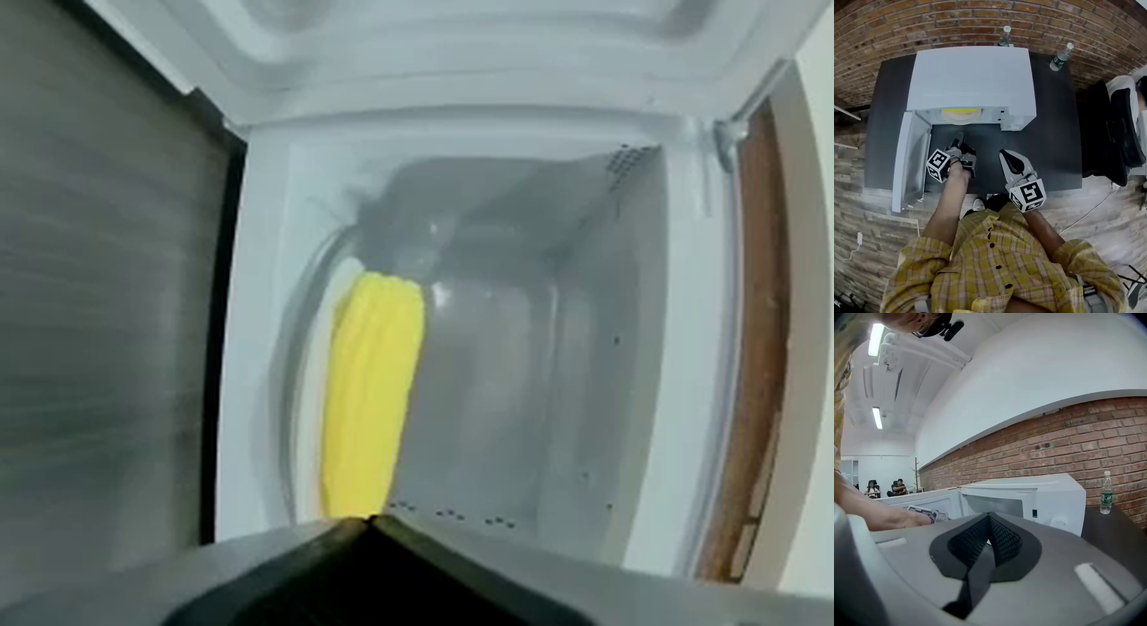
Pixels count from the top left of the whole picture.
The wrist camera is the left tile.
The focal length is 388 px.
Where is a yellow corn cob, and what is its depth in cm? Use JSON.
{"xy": [373, 386], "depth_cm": 21.5}
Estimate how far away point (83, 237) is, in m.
0.126
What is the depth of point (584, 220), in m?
0.285
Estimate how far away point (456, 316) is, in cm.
43.2
